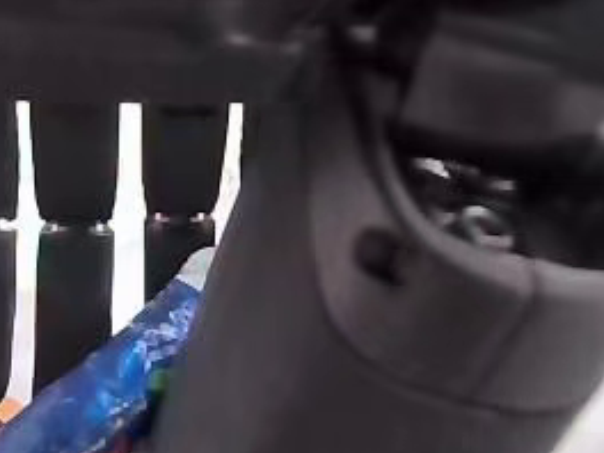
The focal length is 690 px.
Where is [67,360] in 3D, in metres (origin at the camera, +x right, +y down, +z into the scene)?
(-0.046, 0.026, 0.130)

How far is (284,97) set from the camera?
0.07 m

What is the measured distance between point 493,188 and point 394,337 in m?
0.01

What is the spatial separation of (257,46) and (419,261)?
0.89 inches

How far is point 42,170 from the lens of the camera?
130 mm

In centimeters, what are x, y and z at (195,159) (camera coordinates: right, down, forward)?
(-2.2, -1.4, 14.1)

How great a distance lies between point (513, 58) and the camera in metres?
0.06

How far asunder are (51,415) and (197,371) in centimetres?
3.4

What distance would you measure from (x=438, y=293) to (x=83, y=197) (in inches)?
3.66

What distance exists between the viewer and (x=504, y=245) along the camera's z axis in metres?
0.06

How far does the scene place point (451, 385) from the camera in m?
0.06

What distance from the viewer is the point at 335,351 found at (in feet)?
0.21

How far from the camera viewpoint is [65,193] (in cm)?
13.2

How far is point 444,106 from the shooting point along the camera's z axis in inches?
2.34

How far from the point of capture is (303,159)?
0.06m

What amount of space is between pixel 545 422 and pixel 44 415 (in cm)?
6.9

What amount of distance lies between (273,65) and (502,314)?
0.03m

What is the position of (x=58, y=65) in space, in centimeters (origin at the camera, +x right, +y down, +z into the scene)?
(-2.3, -1.5, 6.3)
